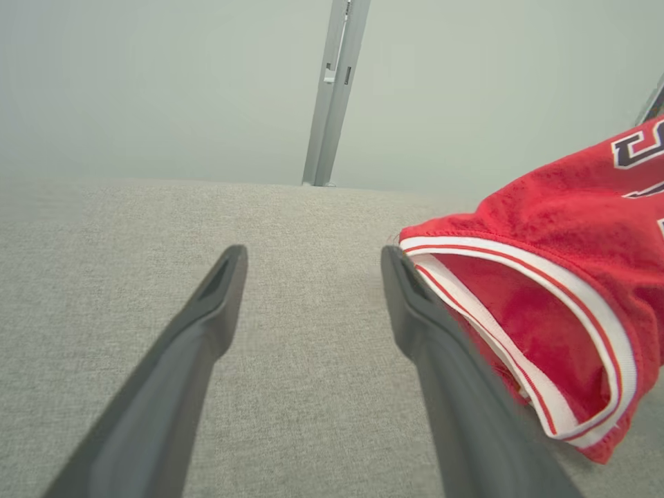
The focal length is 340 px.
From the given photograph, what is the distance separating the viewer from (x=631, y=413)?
20.3 centimetres

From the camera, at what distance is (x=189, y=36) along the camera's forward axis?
0.557 meters

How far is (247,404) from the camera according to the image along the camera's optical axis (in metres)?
0.191

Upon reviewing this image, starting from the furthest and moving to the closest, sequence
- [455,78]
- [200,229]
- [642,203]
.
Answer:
[455,78], [200,229], [642,203]

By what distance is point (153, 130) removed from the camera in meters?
0.625

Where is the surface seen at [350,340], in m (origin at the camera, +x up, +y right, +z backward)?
(-0.065, 0.013, -0.244)

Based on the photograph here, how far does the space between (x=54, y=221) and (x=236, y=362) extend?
228 mm

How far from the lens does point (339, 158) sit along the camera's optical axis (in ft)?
2.654

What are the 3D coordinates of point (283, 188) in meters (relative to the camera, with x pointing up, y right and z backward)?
(0.084, -0.066, -0.455)

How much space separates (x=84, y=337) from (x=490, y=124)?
3.175 feet

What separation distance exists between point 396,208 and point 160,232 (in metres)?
0.293

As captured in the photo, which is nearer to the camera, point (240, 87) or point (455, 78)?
point (240, 87)

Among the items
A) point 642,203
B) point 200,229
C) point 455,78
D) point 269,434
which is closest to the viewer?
point 269,434

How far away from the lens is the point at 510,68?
0.812m

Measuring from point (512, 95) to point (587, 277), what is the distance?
0.823m

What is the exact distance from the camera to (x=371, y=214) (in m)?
0.420

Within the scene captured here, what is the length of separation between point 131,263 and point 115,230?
2.14 inches

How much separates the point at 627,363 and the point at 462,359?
0.193m

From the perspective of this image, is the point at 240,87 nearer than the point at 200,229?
No

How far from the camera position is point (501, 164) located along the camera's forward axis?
976 millimetres

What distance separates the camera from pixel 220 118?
656mm

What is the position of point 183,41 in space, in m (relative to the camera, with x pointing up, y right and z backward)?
(0.371, -0.262, -0.558)
